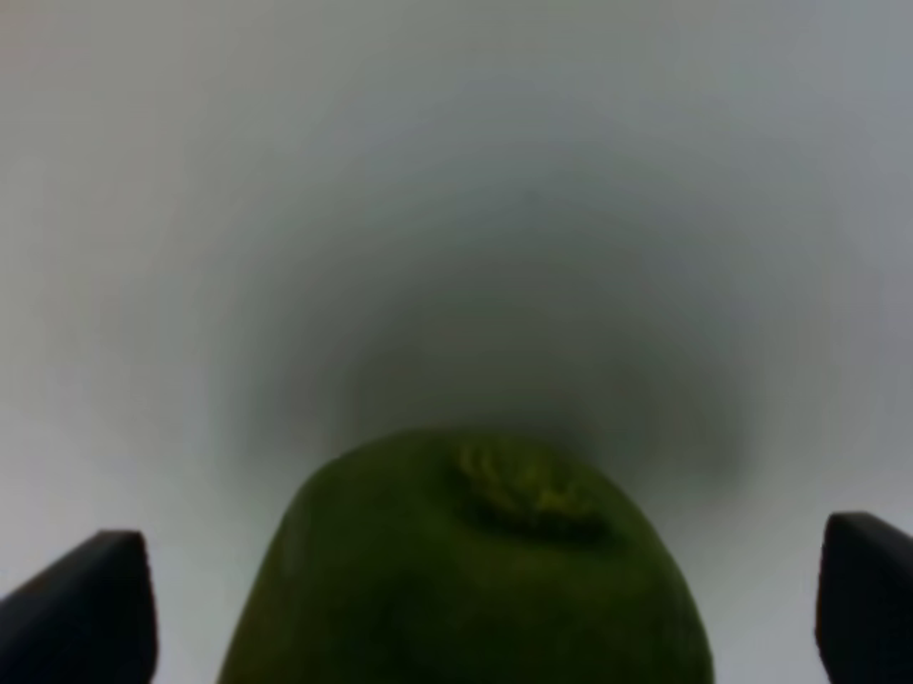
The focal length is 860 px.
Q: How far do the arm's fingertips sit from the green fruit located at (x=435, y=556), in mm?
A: approx 19 millimeters
